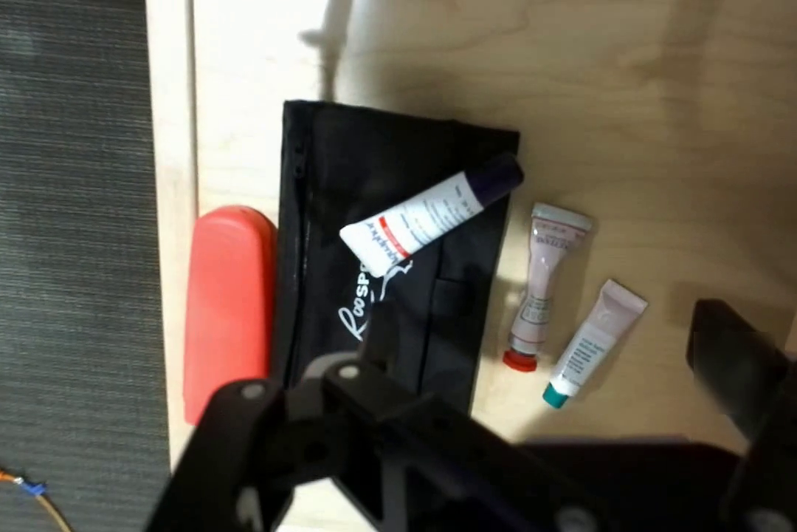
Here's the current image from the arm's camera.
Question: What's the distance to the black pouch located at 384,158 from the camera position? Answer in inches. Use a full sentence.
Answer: The black pouch located at 384,158 sits 9.2 in from the camera.

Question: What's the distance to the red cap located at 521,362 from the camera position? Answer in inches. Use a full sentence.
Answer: The red cap located at 521,362 sits 10.2 in from the camera.

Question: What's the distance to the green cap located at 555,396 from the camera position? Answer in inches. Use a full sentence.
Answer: The green cap located at 555,396 sits 10.6 in from the camera.

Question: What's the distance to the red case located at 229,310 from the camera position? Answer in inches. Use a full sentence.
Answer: The red case located at 229,310 sits 10.1 in from the camera.

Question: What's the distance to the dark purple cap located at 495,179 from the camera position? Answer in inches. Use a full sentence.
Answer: The dark purple cap located at 495,179 sits 8.8 in from the camera.

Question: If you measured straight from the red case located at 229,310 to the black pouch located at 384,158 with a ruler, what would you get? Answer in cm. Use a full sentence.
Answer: Measured in 3D, the distance from the red case located at 229,310 to the black pouch located at 384,158 is 10.4 cm.

